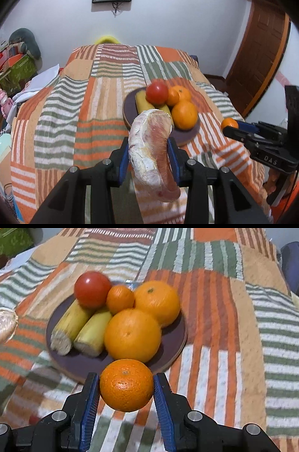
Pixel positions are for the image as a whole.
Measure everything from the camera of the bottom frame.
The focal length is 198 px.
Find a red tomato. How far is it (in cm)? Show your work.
Position in the image: (93, 289)
Opposite edges: (84, 308), (98, 271)
Size in the image = √((98 − 84)² + (308 − 271)²) = 40 px
Actual size ≈ 5.0 cm
Distance = focal length × actual size ÷ size in the image = 198 × 5.0 ÷ 40 = 24.8 cm
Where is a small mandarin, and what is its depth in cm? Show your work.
Position in the image: (120, 299)
Opposite edges: (106, 303), (133, 292)
Size in the image = √((133 − 106)² + (303 − 292)²) = 29 px
Actual size ≈ 3.5 cm
Distance = focal length × actual size ÷ size in the image = 198 × 3.5 ÷ 29 = 23.9 cm
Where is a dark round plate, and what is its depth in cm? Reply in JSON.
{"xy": [175, 340], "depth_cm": 24.2}
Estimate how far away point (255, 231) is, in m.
0.399
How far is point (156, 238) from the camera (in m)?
0.465
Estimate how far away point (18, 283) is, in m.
0.385
